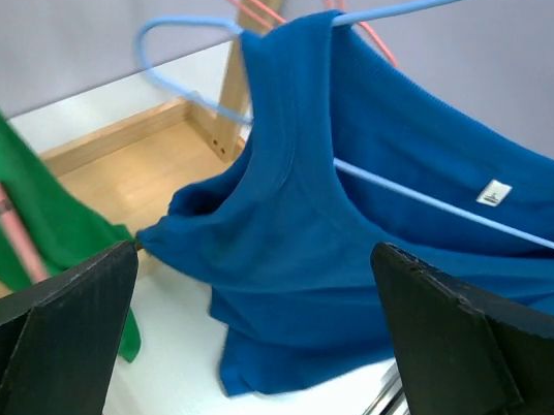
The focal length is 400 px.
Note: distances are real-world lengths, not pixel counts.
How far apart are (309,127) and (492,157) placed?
0.314 ft

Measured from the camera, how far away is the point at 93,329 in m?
0.111

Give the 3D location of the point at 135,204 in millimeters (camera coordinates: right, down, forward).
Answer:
(-223, -4, 628)

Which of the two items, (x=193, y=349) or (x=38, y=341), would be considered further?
(x=193, y=349)

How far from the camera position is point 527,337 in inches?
2.72

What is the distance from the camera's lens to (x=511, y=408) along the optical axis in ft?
0.242

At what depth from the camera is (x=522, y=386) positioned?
0.231 feet

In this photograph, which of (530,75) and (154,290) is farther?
(530,75)

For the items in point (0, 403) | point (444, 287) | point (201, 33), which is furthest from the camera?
point (201, 33)

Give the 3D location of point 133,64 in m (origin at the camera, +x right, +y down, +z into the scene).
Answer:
(-0.282, -0.282, 0.778)

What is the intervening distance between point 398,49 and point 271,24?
1.293 ft

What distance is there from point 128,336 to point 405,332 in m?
0.426

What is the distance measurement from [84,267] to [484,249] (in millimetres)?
233

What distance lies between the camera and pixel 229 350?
53.3 cm

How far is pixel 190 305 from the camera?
1.856 ft

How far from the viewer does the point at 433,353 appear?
0.345 feet

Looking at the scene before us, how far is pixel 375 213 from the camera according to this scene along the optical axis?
249 mm

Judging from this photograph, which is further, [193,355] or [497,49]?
[497,49]

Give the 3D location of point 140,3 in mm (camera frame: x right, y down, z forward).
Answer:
(-240, -358, 688)

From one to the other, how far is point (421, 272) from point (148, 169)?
616 mm

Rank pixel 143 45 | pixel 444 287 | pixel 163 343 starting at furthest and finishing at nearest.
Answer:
pixel 143 45 > pixel 163 343 > pixel 444 287

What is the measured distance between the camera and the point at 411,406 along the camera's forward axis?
0.393ft

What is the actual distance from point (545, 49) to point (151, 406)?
0.745 meters
